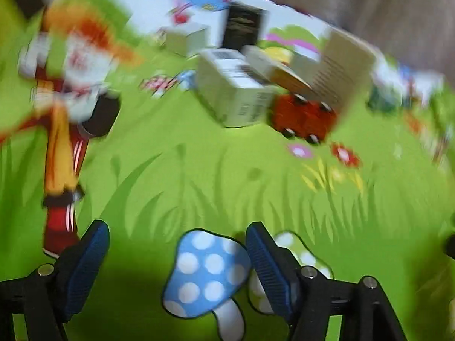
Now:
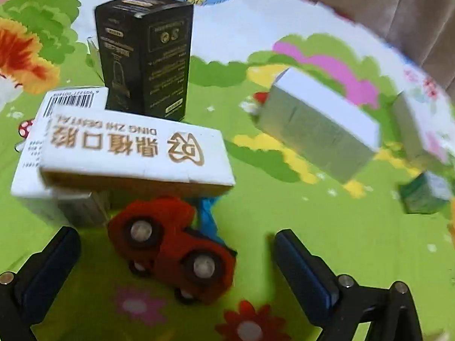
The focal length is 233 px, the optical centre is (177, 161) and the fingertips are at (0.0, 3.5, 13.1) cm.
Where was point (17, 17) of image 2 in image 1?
[93, 3]
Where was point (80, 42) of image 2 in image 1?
[142, 33]
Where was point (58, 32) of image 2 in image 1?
[123, 23]
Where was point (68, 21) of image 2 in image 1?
[127, 16]
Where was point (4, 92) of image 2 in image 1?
[105, 60]
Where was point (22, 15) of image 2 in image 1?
[96, 3]
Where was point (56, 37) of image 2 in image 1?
[123, 26]
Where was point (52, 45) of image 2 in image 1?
[123, 32]
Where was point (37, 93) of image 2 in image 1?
[134, 64]
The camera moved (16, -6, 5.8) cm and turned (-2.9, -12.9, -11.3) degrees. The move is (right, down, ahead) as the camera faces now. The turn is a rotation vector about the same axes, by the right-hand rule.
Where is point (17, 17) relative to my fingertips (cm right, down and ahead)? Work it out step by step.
Match in image 1: (93, 3)
Lens distortion: too large to triangulate
Depth by eye ≈ 16.8 cm
Right of the camera ≈ -17.0 cm
Down from the camera ≈ -15.4 cm
Offset = (right, down, depth) - fingertips = (-17.0, -15.4, 16.8) - (0.0, 3.5, 13.1) = (-17.0, -18.9, 3.7) cm
Between the fingers? no
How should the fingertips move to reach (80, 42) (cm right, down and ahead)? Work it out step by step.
Match in image 1: (142, 33)
Lens distortion: too large to triangulate
Depth by eye ≈ 21.7 cm
Right of the camera ≈ -10.6 cm
Down from the camera ≈ -13.1 cm
Offset = (right, down, depth) - fingertips = (-10.6, -13.1, 21.7) - (0.0, 3.5, 13.1) = (-10.6, -16.6, 8.6) cm
Between the fingers? no
